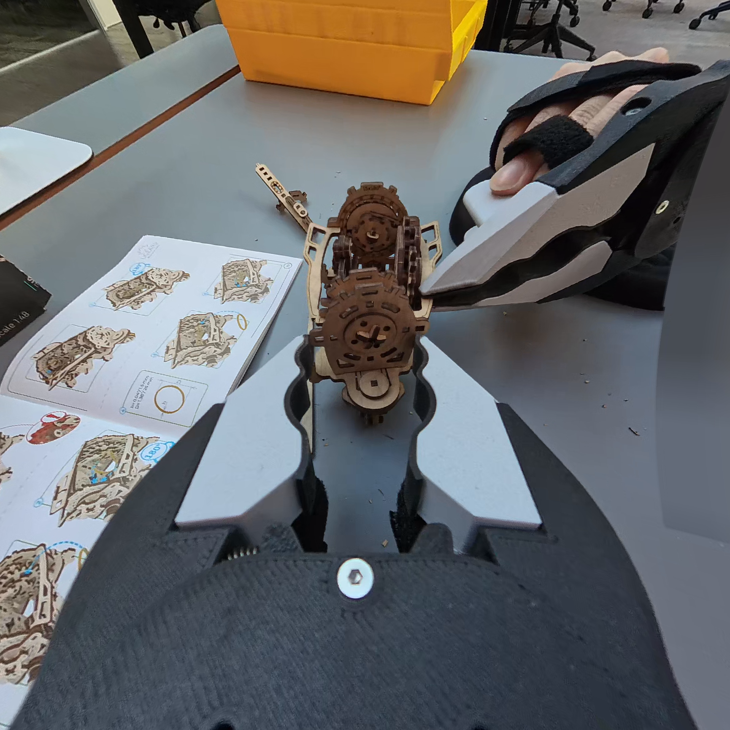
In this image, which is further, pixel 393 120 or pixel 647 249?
pixel 393 120

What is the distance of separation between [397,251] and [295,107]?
0.37m

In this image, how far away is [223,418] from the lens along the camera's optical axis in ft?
0.29

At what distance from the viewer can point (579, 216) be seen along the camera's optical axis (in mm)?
132

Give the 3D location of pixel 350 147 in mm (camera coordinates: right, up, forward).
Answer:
(-16, 233, 328)

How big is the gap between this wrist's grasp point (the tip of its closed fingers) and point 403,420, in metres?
0.06

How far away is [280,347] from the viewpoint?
202 millimetres

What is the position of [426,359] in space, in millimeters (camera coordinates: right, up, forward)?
(23, 2, 115)

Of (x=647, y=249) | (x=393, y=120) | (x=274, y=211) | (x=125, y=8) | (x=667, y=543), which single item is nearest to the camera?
(x=667, y=543)

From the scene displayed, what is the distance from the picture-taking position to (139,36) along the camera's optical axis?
166.8 cm

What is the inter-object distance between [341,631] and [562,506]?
1.97 inches

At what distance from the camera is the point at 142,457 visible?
6.10 inches

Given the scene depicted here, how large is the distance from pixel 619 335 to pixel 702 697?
0.17m

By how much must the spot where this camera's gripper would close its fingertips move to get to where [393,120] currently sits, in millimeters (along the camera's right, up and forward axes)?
(34, 271, 204)

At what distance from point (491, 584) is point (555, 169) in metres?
0.15

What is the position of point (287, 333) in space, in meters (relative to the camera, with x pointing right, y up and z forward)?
(-0.053, 0.021, 0.207)

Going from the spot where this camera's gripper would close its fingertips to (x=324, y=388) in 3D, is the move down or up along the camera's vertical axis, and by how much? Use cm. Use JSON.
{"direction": "down", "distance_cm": 2.8}

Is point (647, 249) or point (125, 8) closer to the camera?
point (647, 249)

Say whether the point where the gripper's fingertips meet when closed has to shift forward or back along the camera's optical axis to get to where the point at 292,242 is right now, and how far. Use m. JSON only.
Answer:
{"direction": "forward", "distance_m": 0.100}

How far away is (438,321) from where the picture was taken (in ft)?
0.69

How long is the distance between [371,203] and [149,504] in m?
0.15

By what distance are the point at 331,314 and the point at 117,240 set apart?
24.8 cm

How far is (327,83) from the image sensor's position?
39.1 centimetres

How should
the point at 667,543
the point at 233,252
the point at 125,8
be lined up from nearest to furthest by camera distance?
the point at 667,543
the point at 233,252
the point at 125,8

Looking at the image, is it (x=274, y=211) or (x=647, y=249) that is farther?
(x=274, y=211)

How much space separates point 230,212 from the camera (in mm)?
274

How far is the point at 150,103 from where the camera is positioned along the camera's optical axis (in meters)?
0.39
